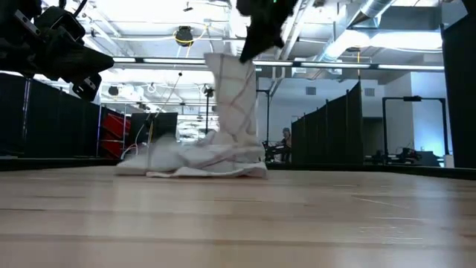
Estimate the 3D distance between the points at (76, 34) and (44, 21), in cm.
4.8
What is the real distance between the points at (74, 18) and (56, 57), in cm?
9.7
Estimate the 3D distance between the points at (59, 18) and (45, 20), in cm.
1.9
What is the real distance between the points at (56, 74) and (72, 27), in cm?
8.3
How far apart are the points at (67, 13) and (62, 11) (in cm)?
0.7
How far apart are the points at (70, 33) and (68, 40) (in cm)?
5.9
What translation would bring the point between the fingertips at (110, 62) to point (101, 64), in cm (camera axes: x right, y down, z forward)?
-1.0, 0.5, -0.7
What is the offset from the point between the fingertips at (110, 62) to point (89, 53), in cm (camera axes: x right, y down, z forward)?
-2.7, -1.1, -0.8
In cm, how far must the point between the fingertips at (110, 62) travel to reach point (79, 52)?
4.3
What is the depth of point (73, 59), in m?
0.350
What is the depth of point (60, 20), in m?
0.378
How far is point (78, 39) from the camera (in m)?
0.425
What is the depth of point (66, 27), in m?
0.391
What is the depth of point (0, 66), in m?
0.368
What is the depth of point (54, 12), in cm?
37.6
